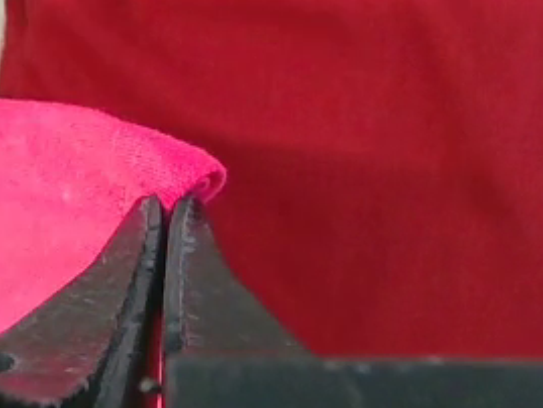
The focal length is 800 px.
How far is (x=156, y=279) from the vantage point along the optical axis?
0.105 m

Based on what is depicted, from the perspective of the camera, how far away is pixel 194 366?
35 millimetres

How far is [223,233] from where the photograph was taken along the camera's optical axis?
0.911 ft

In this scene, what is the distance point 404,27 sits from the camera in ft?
0.895

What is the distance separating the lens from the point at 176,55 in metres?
0.272

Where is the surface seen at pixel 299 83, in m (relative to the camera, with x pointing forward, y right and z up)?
(0.275, 0.009, 0.042)

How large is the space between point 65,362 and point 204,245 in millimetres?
44

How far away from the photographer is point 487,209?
27.9 cm

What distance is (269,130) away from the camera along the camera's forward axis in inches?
10.85

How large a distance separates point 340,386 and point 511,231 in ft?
0.844

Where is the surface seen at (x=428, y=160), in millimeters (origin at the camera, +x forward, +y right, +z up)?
(278, 53, 15)

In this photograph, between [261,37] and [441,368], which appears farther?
[261,37]

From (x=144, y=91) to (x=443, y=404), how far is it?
9.77 inches

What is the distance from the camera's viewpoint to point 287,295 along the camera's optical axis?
0.916 ft

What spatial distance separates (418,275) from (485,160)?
0.045m

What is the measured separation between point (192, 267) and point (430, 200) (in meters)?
0.185

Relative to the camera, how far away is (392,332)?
0.280 metres

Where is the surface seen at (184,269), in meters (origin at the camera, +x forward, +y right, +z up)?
(0.106, -0.012, -0.009)

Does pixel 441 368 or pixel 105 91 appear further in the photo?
pixel 105 91

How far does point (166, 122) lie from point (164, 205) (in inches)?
5.34
